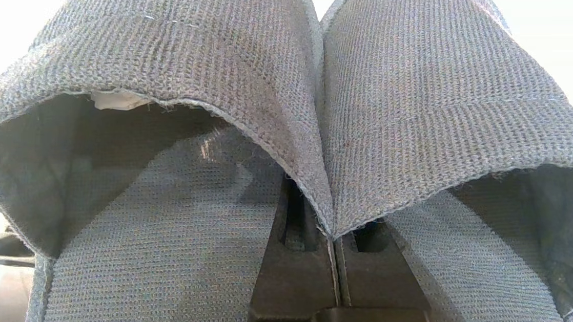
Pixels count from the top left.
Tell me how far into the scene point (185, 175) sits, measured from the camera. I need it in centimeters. Close to 15.2 centimeters.
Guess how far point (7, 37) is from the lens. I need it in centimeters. I'd estimate 50.8 centimeters.
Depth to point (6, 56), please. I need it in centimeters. Roughly 50.9 centimeters.
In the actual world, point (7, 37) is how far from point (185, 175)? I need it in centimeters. Around 55.8 centimeters.
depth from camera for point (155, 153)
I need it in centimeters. It's 15.2 centimeters away.
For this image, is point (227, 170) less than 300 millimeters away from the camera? yep
